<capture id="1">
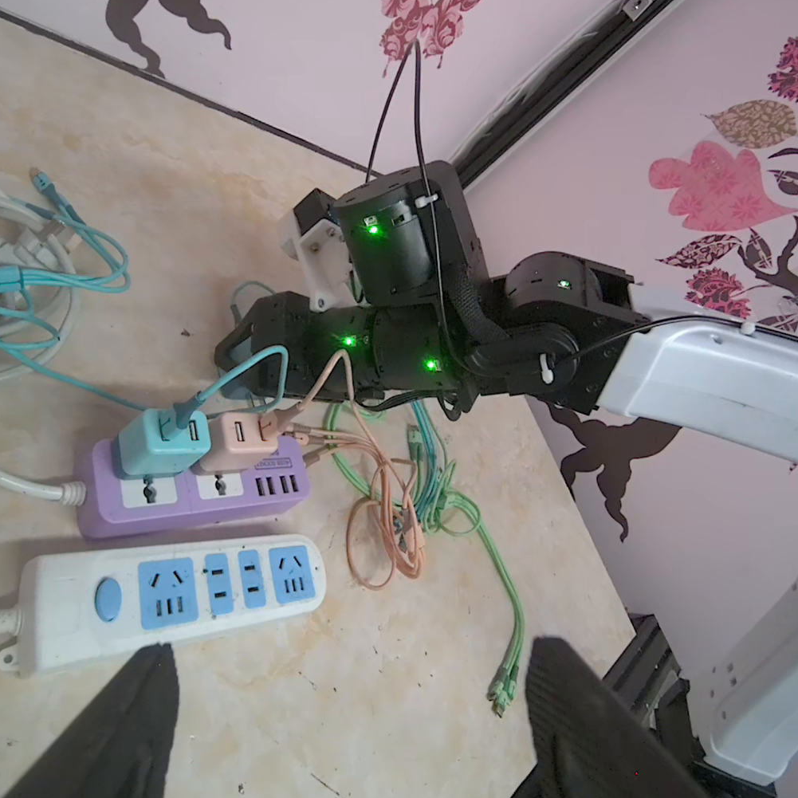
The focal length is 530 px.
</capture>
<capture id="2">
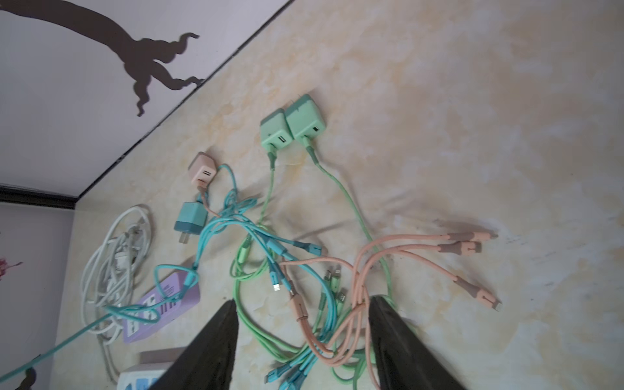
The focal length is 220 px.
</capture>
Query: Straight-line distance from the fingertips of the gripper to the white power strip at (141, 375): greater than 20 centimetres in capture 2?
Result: yes
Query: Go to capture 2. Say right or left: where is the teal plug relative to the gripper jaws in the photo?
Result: left
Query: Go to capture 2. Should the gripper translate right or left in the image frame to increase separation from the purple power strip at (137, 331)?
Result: right
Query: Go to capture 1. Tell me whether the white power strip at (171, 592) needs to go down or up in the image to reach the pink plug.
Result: up
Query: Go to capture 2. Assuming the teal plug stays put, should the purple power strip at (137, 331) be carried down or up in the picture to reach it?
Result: up
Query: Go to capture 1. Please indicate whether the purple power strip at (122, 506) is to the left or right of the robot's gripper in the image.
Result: left
